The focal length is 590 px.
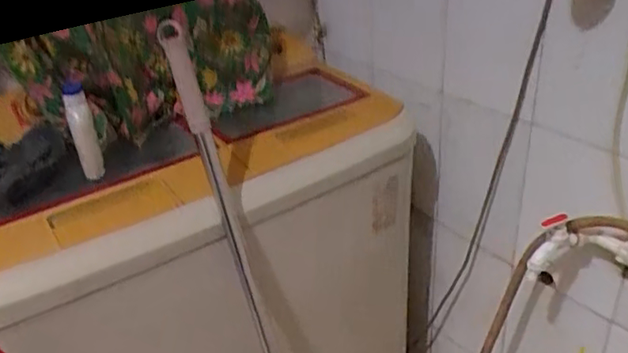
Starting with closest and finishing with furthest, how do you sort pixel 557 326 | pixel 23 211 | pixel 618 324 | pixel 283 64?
pixel 23 211
pixel 618 324
pixel 557 326
pixel 283 64

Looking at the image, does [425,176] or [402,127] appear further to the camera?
[425,176]

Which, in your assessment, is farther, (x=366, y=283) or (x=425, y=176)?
(x=425, y=176)

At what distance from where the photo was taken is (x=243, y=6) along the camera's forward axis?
1.040 metres

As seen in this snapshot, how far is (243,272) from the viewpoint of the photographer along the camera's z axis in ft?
3.036

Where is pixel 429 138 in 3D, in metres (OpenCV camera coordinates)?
(0.221, -0.072, 1.123)

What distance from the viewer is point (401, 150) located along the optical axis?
0.953 meters

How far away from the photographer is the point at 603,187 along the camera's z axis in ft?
3.186

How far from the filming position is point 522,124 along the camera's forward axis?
3.103ft

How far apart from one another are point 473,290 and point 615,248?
1.329 feet

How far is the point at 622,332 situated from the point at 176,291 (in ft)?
2.485

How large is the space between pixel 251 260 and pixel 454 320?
62.0 cm

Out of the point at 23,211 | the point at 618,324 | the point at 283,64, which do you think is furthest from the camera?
the point at 283,64

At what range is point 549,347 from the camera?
3.681ft

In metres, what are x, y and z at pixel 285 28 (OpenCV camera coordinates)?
(-0.059, -0.309, 1.221)

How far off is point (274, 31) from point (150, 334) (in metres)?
0.647

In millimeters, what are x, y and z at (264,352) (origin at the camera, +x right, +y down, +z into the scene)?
(-87, 310, 1031)

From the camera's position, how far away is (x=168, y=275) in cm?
101.8

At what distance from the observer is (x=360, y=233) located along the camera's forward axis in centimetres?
98.5

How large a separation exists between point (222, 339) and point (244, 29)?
1.828 feet

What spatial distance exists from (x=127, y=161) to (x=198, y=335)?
0.344 meters

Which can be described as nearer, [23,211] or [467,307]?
[23,211]

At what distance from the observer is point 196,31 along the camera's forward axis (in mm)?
1038
